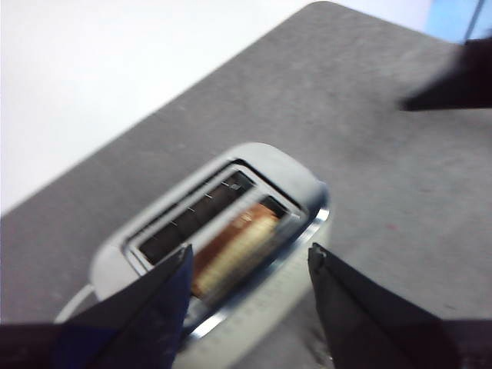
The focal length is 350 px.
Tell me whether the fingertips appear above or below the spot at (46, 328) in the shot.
In the shot, the fingertips are above the spot at (46, 328).
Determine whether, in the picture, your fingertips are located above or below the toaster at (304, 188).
In the picture, the fingertips are below the toaster at (304, 188).
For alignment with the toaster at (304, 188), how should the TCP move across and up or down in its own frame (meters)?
Move 0.058 m to the right and 0.067 m down.
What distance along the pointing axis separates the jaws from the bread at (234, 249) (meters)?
0.175 m or so.
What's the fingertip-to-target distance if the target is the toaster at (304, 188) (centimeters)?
Around 25.9 cm to the toaster at (304, 188).
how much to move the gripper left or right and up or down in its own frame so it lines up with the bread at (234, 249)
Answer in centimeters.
To center the bread at (234, 249) on the tool axis, the gripper moves 1.6 cm to the left and 10.2 cm down.
